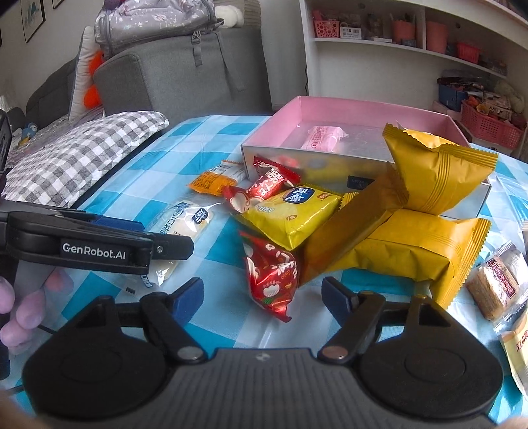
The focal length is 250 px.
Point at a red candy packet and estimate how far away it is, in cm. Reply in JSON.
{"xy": [272, 267], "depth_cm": 14.9}
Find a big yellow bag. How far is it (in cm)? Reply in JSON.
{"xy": [441, 172], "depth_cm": 10.6}
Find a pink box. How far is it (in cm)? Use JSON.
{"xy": [358, 158], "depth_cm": 19.6}
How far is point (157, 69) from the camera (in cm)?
42.6
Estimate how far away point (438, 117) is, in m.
0.27
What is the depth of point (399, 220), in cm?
13.4
